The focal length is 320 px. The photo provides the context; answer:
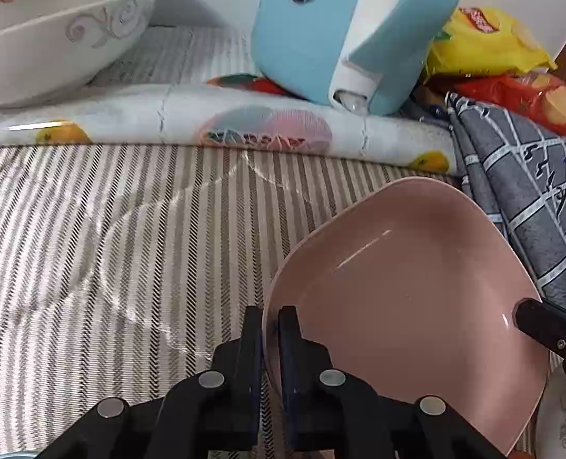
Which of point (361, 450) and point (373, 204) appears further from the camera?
point (373, 204)

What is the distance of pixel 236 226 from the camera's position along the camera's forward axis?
0.549 feet

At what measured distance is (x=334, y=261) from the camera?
0.147 metres

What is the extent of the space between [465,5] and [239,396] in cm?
45.4

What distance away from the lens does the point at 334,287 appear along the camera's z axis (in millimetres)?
145

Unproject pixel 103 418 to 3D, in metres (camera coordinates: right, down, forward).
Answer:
(-0.041, 0.044, 0.057)

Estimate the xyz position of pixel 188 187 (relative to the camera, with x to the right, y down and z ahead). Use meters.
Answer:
(-0.052, -0.023, 0.172)

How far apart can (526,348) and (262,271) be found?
6.13 inches

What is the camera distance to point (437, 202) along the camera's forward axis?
6.10 inches

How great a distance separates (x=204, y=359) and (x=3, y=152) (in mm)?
185

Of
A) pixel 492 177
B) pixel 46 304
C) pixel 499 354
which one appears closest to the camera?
pixel 46 304

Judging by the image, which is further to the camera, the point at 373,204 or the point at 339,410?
the point at 373,204

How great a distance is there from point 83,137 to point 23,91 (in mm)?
53

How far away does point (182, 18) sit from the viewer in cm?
27.7

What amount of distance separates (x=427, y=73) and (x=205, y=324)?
0.274m

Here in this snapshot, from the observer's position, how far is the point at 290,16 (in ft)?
0.610

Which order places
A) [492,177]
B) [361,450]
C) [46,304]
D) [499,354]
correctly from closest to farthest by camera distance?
[361,450] < [46,304] < [499,354] < [492,177]

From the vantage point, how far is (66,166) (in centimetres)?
15.8

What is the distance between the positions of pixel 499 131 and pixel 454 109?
0.129 feet

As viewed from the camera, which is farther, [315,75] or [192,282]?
[315,75]

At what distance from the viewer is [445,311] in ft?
0.516

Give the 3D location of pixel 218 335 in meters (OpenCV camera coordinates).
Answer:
(-0.028, 0.047, 0.136)

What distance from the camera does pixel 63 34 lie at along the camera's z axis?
0.388 feet
